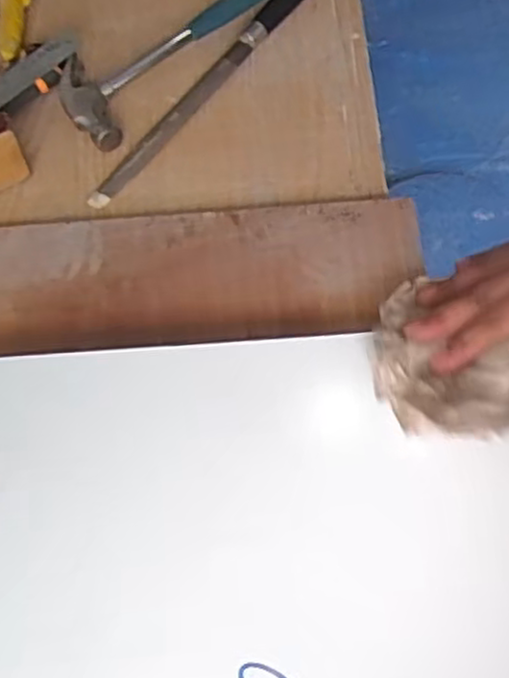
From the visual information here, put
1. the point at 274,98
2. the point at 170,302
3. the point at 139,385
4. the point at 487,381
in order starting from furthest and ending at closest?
the point at 274,98
the point at 170,302
the point at 139,385
the point at 487,381

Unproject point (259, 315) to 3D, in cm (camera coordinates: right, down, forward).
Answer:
(0.4, -1.7, 51.7)

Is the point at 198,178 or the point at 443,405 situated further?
the point at 198,178

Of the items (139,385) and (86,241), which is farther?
(86,241)

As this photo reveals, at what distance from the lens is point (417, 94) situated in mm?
1351

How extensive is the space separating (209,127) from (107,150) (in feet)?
0.280

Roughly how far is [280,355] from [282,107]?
0.237 metres

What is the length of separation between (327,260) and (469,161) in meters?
0.865

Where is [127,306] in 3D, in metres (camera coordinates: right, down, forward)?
(-0.089, -0.024, 0.528)

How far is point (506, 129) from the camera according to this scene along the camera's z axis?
1.307 m

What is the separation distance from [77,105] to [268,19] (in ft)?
0.608

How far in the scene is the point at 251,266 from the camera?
532 mm

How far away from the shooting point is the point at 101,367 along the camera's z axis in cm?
48.4

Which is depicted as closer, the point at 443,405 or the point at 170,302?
the point at 443,405

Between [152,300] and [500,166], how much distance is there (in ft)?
3.119

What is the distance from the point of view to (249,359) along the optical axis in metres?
0.479

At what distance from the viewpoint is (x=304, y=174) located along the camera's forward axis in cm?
57.4

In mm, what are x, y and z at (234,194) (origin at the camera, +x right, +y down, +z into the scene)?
(-15, -113, 570)

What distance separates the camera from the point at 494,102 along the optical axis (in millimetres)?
1339

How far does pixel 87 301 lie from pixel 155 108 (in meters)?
0.193

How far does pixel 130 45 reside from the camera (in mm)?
670

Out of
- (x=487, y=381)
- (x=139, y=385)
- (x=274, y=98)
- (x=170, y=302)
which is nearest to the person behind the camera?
(x=487, y=381)

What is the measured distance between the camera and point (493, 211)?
49.06 inches
